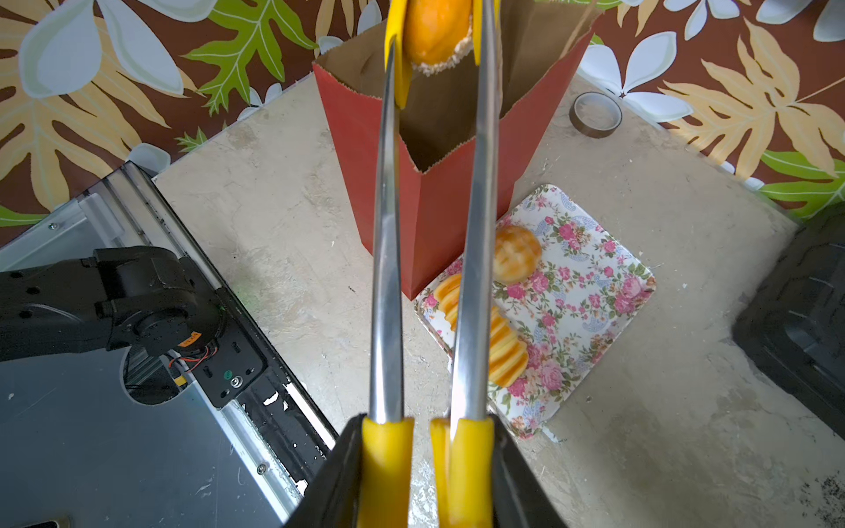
- Would a rightward sideways sweep of the gripper, in the camera's view, be the direction that could clip the round bun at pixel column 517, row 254?
= yes
- Suppose a grasp at the current spot misses the round bun. Seen from the camera, which side of the empty grasp is the round bun on, right or left?
= right
